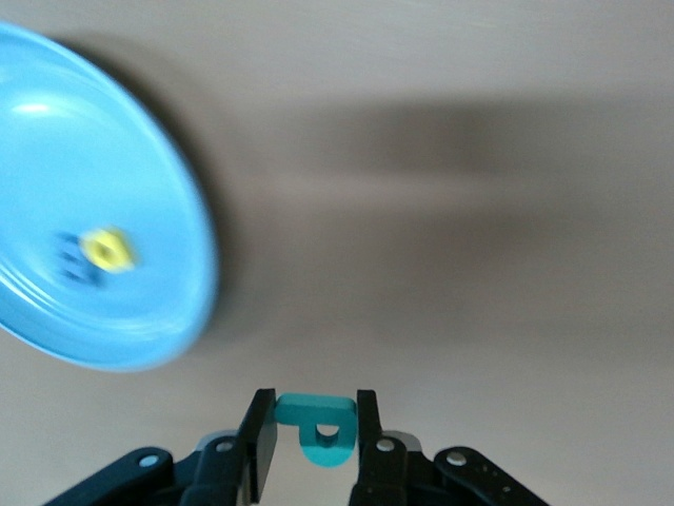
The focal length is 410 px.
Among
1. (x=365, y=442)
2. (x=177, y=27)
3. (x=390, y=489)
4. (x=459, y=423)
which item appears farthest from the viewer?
(x=459, y=423)

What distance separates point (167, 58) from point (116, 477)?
0.585 feet

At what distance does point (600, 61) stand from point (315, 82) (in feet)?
0.383

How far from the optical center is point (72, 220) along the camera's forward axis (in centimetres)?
24.4

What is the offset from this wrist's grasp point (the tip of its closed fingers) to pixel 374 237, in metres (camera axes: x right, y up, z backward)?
(0.028, 0.073, -0.048)

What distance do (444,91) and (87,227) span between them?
21.5 cm

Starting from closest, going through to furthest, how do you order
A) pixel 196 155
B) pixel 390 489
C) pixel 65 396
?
pixel 390 489 → pixel 196 155 → pixel 65 396

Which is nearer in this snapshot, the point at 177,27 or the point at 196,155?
the point at 177,27

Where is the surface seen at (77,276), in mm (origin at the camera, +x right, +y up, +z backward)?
(-170, -12, -262)

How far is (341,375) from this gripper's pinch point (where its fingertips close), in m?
0.095

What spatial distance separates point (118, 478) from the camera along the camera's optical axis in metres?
0.101

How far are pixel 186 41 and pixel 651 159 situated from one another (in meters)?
0.211

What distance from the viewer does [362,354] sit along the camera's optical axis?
0.247 meters

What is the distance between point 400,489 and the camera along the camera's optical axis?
0.091m

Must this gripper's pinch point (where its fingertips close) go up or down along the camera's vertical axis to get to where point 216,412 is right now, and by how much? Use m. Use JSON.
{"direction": "down", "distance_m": 0.052}

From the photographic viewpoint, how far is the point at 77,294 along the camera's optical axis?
26.8 centimetres

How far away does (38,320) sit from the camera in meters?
0.273

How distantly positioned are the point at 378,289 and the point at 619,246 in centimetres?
11.7

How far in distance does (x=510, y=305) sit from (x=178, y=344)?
190 mm

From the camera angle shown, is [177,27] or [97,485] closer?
[97,485]

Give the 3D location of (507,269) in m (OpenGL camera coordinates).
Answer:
(0.084, -0.006, -0.204)

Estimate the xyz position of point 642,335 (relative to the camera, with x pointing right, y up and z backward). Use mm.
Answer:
(153, -39, -204)

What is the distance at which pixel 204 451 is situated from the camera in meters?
0.114

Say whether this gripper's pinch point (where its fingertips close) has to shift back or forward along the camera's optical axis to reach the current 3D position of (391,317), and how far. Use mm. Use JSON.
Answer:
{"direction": "forward", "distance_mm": 67}

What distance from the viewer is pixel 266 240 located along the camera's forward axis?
0.226 m

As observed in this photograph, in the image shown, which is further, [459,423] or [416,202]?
[459,423]

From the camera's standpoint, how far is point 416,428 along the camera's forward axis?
0.866 feet
